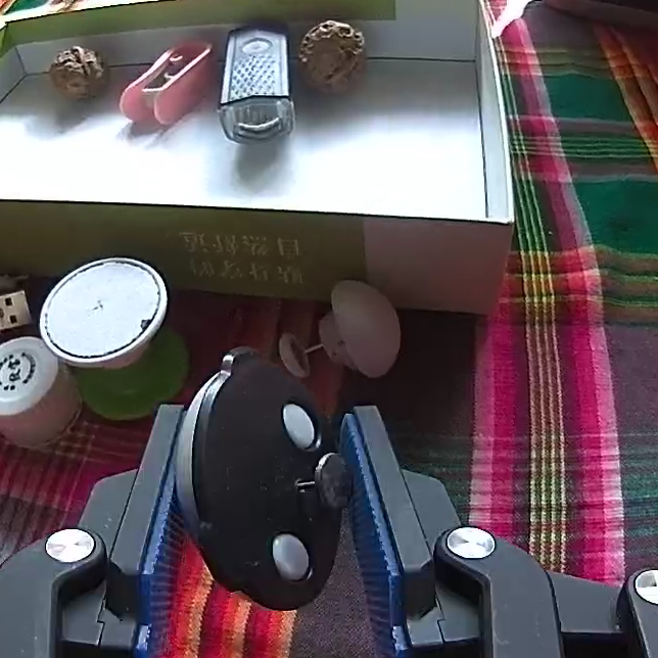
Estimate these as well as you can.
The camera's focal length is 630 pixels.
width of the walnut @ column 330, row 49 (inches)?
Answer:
approximately 1.1in
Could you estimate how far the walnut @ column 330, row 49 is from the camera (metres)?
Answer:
approximately 0.240m
